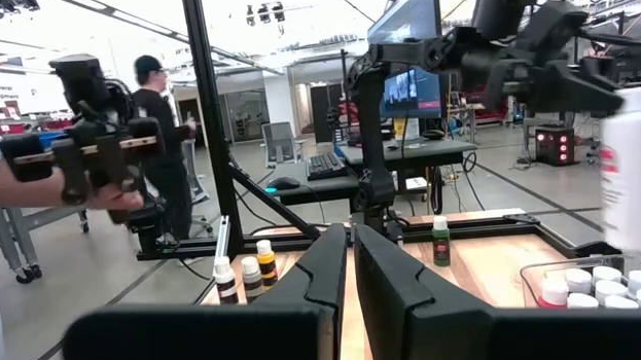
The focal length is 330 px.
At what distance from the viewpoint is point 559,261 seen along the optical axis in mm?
660

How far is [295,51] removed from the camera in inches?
200.43

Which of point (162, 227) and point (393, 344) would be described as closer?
point (393, 344)

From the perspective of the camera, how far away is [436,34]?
0.987m

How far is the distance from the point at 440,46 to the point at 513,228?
50.9 centimetres

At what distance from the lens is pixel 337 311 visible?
0.214ft

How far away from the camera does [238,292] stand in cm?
68.2

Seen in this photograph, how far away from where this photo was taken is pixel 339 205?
50.13 inches

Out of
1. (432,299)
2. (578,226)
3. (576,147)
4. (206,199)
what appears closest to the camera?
(432,299)

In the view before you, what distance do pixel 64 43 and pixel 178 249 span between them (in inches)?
169.10

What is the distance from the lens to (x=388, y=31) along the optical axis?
138.9cm

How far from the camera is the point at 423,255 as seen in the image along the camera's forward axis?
75.2 centimetres

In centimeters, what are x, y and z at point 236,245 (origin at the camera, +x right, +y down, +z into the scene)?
(-21.9, 16.9, 87.0)

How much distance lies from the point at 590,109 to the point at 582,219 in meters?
3.190

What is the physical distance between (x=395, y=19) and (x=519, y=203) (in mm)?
2816

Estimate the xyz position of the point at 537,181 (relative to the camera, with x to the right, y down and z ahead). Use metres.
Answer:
(2.601, 0.019, 4.005)

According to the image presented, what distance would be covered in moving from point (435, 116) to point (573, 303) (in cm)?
79.2

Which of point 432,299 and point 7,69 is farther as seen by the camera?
point 7,69

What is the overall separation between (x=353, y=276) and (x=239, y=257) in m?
0.320

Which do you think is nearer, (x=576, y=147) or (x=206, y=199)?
(x=206, y=199)

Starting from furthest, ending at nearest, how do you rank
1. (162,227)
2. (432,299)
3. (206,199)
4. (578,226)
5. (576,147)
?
(576,147)
(206,199)
(578,226)
(162,227)
(432,299)

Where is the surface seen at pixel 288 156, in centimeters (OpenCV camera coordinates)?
(-43.6, -31.6, 461.0)

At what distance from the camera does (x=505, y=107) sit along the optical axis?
39.9cm
